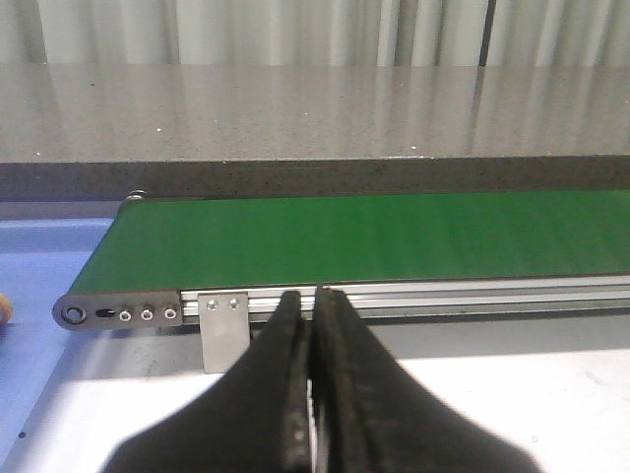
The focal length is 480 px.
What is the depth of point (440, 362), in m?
0.368
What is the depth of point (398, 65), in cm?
111.4
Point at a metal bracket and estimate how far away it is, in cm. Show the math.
Pixel: (223, 312)
Opposite edges: (200, 334), (249, 331)
Apparent size = sqrt((249 - 200)^2 + (334 - 331)^2) = 49 px
True size: about 3.3 cm
Depth = focal length * true size / apparent size = 480 * 3.3 / 49 = 32.3 cm
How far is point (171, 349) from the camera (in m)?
0.375
